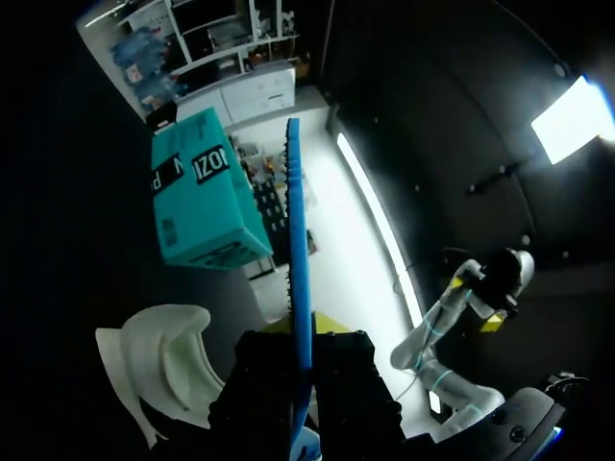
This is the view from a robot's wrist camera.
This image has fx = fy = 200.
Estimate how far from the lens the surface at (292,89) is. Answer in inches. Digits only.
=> 102.3
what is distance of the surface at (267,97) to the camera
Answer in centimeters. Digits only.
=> 258.9
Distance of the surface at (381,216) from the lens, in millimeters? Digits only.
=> 2944
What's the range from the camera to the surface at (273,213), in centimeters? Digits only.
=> 288.1
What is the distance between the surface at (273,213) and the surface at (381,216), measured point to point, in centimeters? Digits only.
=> 161.0
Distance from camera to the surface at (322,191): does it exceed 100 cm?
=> yes
